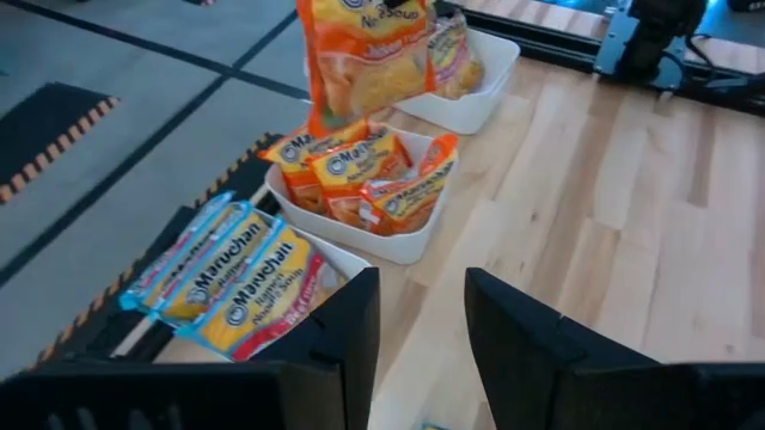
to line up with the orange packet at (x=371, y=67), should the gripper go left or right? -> left
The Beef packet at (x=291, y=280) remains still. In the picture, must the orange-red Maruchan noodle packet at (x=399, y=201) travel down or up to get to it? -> down
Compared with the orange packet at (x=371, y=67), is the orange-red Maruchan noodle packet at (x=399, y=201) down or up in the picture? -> down
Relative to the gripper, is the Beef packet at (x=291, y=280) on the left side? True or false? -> true
